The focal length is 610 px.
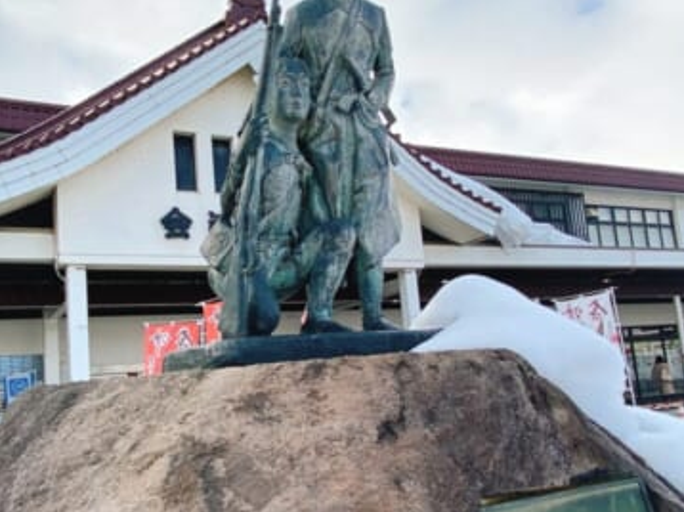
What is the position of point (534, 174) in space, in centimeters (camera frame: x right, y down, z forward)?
(441, -185, 1481)

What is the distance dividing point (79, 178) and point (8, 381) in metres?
4.16

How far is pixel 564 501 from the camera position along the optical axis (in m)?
1.95

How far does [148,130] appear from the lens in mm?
8676

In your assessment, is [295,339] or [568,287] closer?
[295,339]

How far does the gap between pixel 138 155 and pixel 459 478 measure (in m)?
7.68

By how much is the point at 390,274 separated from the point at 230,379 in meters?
8.68

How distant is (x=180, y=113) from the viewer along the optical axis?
30.0 ft

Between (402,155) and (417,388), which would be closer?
(417,388)

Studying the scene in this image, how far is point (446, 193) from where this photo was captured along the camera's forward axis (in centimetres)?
972

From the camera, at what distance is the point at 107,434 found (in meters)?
1.98

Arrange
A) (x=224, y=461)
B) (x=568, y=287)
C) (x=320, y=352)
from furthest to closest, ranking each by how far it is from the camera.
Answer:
(x=568, y=287) → (x=320, y=352) → (x=224, y=461)

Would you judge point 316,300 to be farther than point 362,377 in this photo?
Yes

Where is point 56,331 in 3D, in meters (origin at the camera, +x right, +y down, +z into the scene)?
(-4.93, 1.29, 10.12)

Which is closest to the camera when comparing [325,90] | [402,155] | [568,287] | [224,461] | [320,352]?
[224,461]

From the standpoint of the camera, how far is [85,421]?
2072 mm

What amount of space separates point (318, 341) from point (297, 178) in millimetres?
781

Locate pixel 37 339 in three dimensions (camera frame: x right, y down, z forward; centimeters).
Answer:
(-524, 142, 1005)

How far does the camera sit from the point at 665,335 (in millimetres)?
16999

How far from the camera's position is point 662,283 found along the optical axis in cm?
1446

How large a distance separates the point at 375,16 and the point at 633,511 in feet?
7.86

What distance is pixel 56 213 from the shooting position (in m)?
7.68

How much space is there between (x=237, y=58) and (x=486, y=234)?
471 centimetres
